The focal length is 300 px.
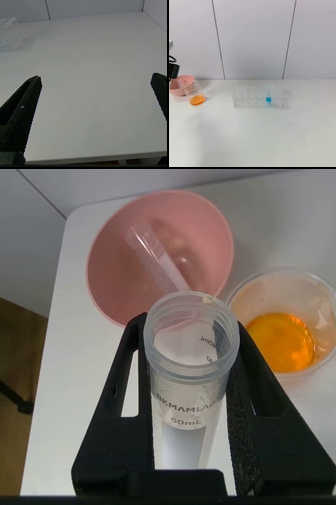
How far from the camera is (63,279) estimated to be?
0.422m

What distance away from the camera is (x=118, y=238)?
1.094ft

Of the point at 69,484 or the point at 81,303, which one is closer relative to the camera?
the point at 69,484

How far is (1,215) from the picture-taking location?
454 millimetres

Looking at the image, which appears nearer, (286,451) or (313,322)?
(286,451)

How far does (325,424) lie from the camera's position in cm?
28.5

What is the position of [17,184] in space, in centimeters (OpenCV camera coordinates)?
(-19.9, -20.2, 38.7)

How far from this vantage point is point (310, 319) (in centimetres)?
29.8

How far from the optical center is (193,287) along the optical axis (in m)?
0.346

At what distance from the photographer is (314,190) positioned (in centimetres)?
34.0

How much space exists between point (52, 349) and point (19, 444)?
110.9 cm

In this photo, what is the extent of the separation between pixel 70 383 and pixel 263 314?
0.245 metres

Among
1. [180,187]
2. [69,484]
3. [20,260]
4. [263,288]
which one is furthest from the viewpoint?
[20,260]

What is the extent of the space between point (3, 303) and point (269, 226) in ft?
4.875

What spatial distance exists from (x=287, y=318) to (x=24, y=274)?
594 mm

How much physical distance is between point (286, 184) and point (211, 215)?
0.126m

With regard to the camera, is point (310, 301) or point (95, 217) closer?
point (310, 301)

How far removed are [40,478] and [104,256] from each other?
0.274 meters

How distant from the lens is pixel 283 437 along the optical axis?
0.073 metres

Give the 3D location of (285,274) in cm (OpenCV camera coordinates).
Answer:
(8.8, -4.7, 22.9)

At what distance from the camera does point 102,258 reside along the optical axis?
32.6cm

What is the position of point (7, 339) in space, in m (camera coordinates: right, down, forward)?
(-0.776, 0.012, 1.425)

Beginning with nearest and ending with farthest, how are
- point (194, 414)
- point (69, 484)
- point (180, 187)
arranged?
1. point (194, 414)
2. point (69, 484)
3. point (180, 187)
